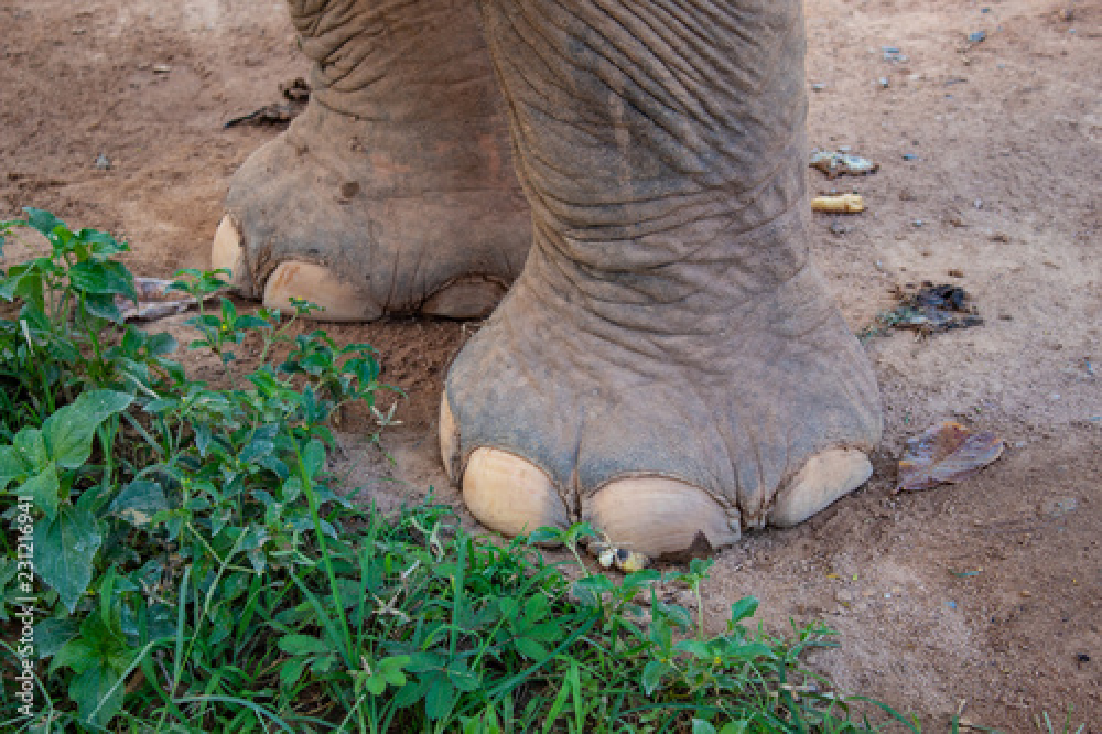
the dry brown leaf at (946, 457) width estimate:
5 centimetres
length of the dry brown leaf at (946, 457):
10 centimetres
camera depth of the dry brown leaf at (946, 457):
149 centimetres
